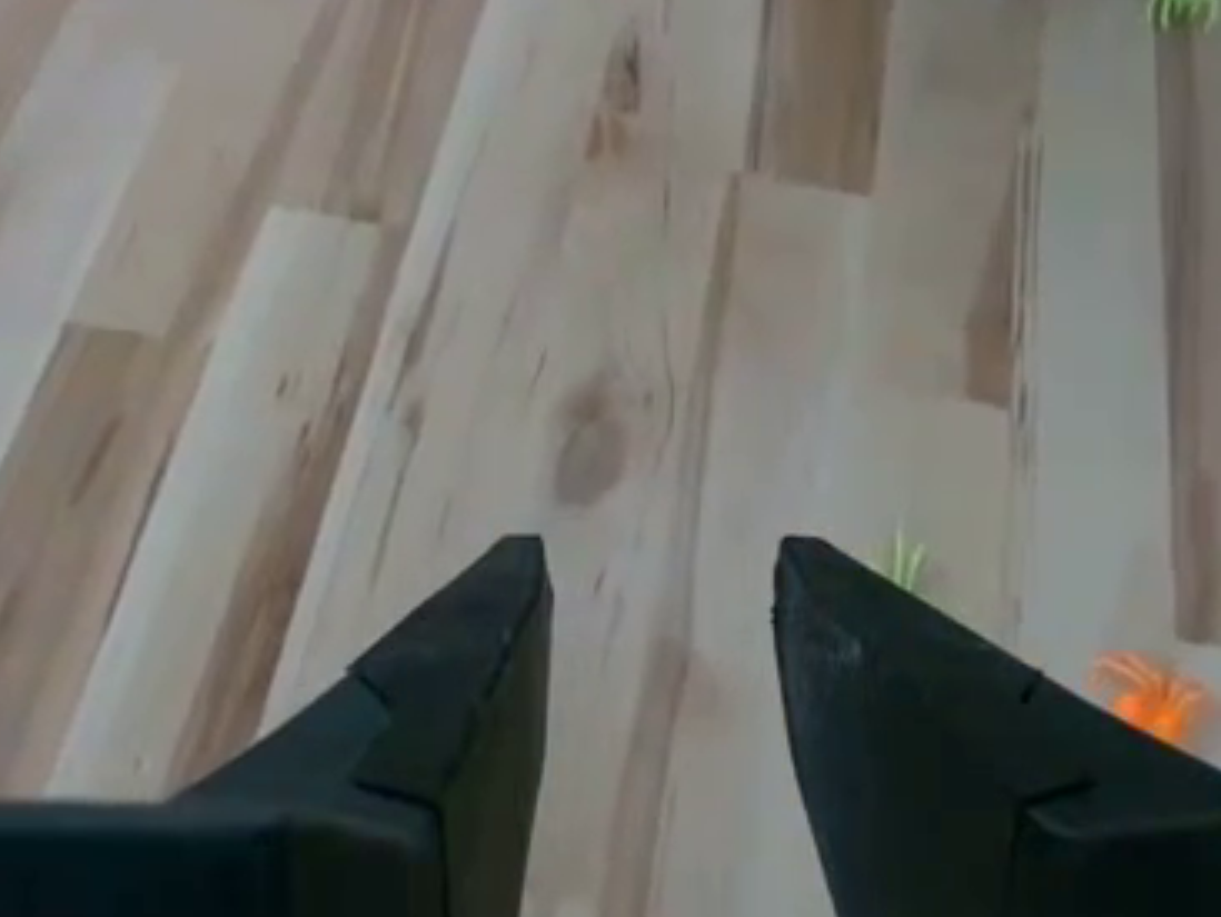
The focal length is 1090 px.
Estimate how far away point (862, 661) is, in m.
0.081
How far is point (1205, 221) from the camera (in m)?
0.327
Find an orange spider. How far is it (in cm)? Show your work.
Location: (1149, 691)
Edge pixels: (1094, 673), (1194, 718)
Apparent size = sqrt((1194 - 1094)^2 + (718 - 673)^2) = 110 px
Physical size ≈ 2.6 cm
Depth = focal length * physical size / apparent size = 1090 * 2.6 / 110 = 25.8 cm
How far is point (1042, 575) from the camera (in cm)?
27.9
